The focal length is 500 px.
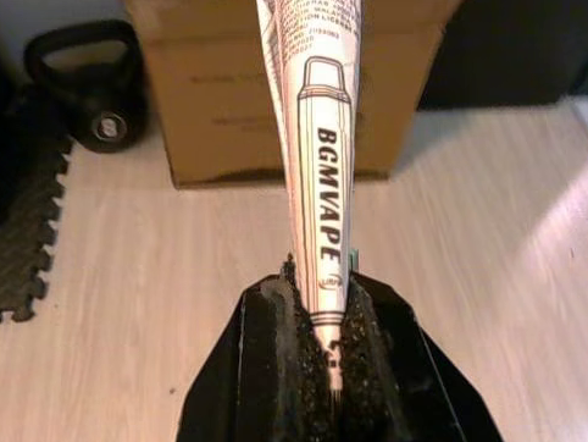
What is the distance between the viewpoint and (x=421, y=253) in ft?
2.83

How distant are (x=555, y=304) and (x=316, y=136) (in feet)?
2.81

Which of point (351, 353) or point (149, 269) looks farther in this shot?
point (149, 269)

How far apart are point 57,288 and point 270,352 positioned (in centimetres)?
82.1

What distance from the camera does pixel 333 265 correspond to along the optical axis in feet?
0.27

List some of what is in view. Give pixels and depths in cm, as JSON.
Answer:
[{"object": "thin white printed packet", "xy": [315, 139], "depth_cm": 9.1}]

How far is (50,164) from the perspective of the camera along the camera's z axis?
2.976 feet

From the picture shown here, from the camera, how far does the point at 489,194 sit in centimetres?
93.2

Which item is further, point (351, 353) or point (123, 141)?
point (123, 141)

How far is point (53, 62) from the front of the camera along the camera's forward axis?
40.29 inches

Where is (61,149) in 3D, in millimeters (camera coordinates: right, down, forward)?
(-446, -137, 922)

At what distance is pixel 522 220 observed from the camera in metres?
0.91

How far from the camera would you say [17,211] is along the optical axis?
0.85m

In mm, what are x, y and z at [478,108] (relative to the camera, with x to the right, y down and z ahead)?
(371, -227, 1036)

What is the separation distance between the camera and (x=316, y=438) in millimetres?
63

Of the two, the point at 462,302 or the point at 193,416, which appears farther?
the point at 462,302

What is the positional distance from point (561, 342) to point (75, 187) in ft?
2.84

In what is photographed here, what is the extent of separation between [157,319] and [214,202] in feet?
0.77
